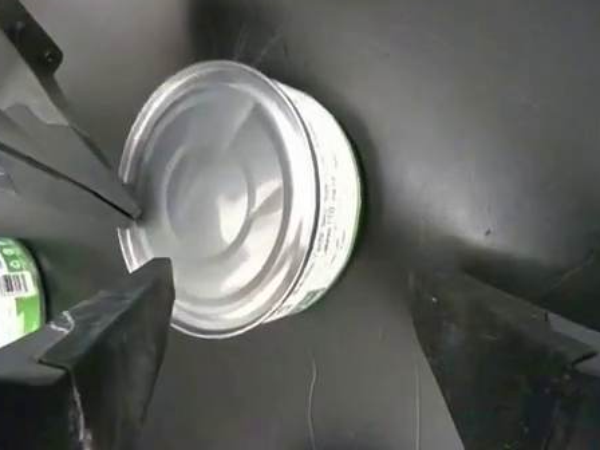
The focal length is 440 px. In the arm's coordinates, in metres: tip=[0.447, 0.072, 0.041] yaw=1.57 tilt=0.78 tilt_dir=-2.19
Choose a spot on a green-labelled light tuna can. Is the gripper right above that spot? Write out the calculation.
Green-labelled light tuna can: pixel (235, 196)
Going straight down, the gripper lands at: (372, 272)
Offset right in the image: about -0.031 m
Offset up in the image: about 0.025 m
Image right, in the arm's axes = (cos(yaw), sin(yaw)) = (cos(1.57), sin(1.57)) = (0.001, 1.000)
Image up, in the arm's axes = (-sin(yaw), cos(yaw)) = (-1.000, 0.001)
Move = offset right * image right + offset up * image up = -0.031 * (0.001, 1.000) + 0.025 * (-1.000, 0.001) = (-0.025, -0.031) m
Goal = tip + move = (0.447, 0.072) + (-0.025, -0.031) = (0.422, 0.041) m
Length of the move = sqrt((-0.025)^2 + (-0.031)^2) = 0.040 m
Lined up (within 0.02 m)? 0.040 >= 0.02, so no
